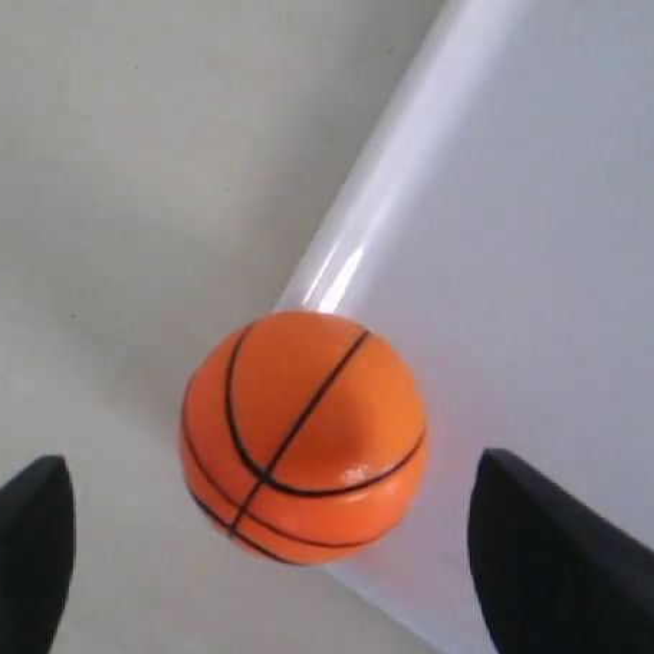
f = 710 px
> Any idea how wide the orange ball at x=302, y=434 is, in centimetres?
About 5cm
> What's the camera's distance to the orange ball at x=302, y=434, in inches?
About 6in
